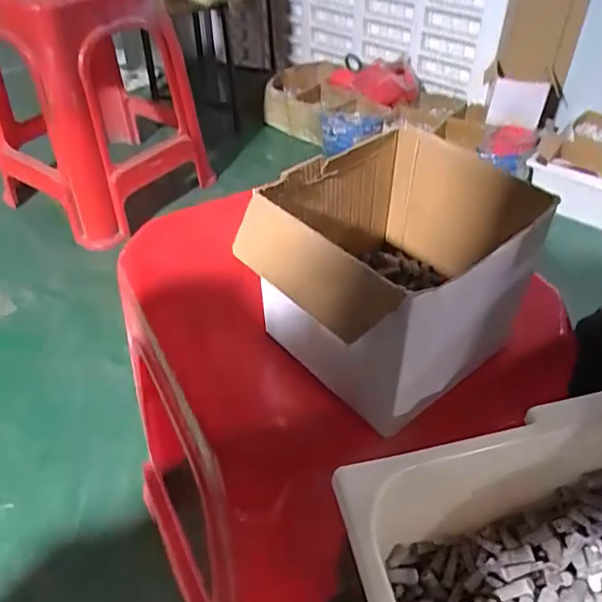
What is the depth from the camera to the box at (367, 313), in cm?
35.8
